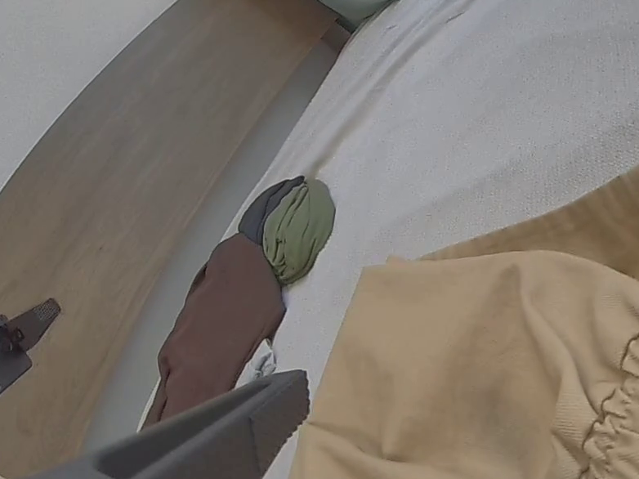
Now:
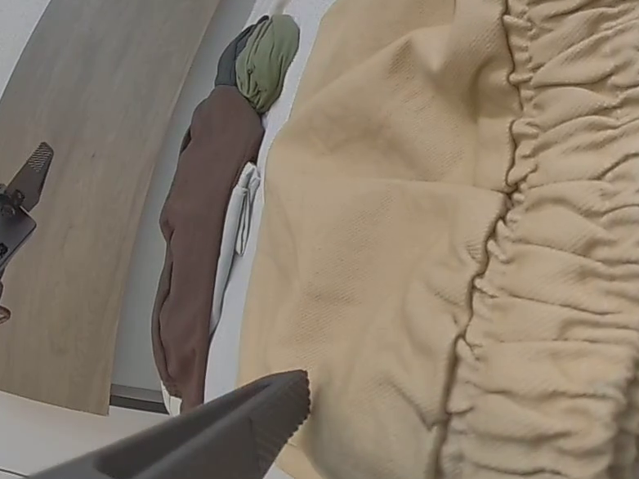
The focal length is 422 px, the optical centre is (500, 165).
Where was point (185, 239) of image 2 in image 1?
[184, 390]
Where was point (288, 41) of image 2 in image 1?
[322, 223]
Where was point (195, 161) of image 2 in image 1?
[207, 311]
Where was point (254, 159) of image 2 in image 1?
[270, 335]
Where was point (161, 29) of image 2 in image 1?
[194, 139]
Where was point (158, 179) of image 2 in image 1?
[161, 288]
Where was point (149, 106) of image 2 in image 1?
[167, 213]
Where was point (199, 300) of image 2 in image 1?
hidden
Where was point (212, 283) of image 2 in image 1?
hidden
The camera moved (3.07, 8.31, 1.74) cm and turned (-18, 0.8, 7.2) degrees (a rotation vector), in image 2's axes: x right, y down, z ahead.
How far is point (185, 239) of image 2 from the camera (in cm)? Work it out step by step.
In image 1: (184, 390)
Lens distortion: too large to triangulate
Estimated depth ≈ 41.0 cm
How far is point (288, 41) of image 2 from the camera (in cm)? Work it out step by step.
In image 1: (322, 223)
Lens distortion: too large to triangulate
Estimated depth ≈ 41.9 cm
